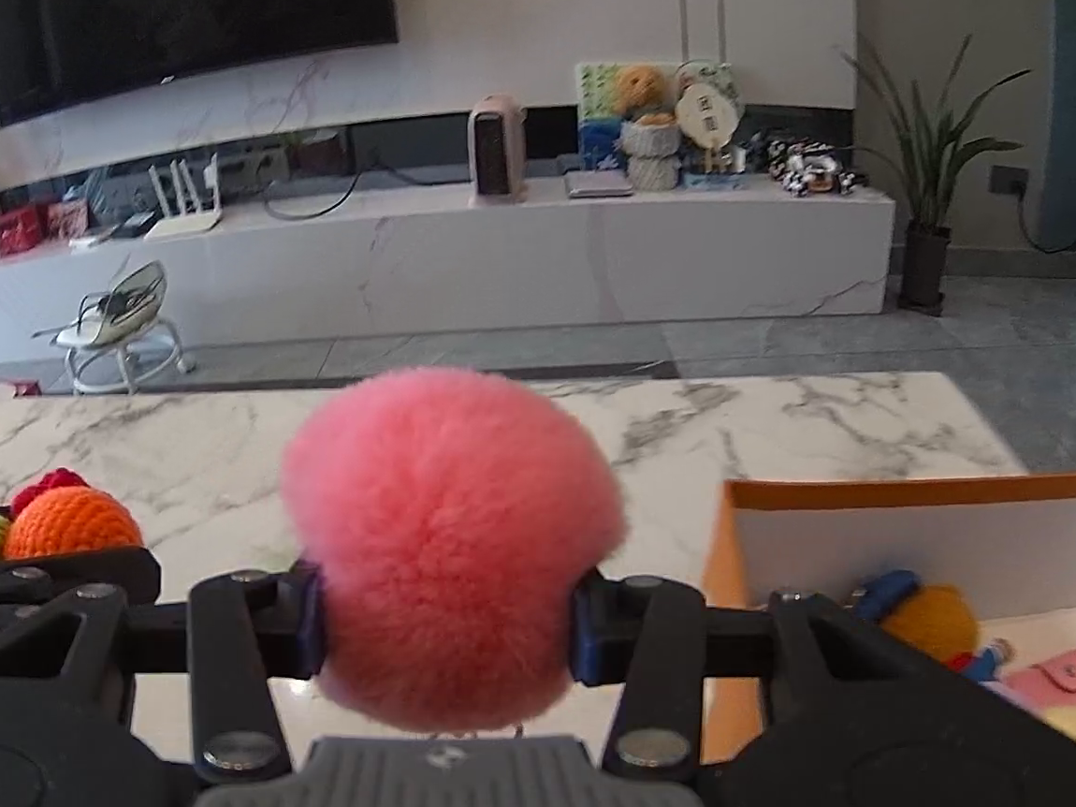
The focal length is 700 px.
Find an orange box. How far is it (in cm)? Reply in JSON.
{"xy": [929, 499], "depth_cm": 28.9}
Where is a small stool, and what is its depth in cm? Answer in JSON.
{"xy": [124, 321], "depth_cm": 149.1}
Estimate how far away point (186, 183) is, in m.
1.749
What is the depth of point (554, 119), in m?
1.693
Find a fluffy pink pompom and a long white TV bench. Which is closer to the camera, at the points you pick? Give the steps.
Fluffy pink pompom: pixel (452, 546), depth ≈ 10.3 cm
Long white TV bench: pixel (368, 256), depth ≈ 161.4 cm
Depths: 10.3 < 161.4
Closer to the camera: fluffy pink pompom
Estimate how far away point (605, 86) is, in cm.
158.4
